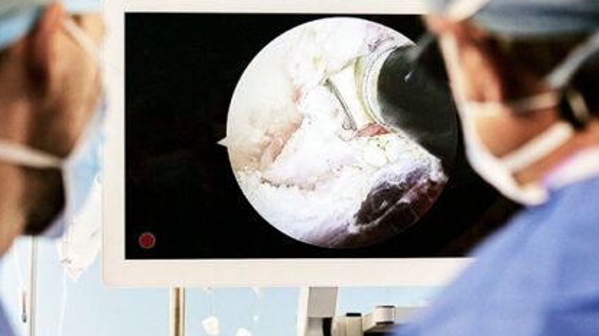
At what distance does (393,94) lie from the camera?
1.99m

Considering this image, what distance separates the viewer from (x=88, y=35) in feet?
3.59

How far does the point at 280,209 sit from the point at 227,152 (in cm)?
12

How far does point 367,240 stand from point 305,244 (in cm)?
10

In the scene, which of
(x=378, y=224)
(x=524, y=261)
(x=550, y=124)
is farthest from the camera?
(x=378, y=224)

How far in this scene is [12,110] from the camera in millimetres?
1029

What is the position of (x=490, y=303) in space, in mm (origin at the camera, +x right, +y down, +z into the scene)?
(127, 91, 821)

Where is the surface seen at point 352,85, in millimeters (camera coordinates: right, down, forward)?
(85, -130, 1981)

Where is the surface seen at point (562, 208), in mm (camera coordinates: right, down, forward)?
(188, 29, 880)

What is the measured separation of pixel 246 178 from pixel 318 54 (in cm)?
23

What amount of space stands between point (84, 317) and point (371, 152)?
2469mm

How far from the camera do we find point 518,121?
108cm

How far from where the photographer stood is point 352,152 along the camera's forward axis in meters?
1.96

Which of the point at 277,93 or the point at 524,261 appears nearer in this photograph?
the point at 524,261

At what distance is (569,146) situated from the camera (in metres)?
1.07

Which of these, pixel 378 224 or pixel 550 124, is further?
pixel 378 224

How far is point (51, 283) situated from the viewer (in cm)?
417

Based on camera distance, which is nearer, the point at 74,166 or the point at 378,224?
the point at 74,166

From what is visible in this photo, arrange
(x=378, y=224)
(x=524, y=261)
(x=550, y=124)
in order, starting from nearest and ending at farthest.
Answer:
(x=524, y=261), (x=550, y=124), (x=378, y=224)

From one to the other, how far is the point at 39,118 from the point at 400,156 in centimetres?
99

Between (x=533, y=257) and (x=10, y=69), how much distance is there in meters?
0.45

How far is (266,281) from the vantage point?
191cm

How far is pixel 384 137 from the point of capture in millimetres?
1966
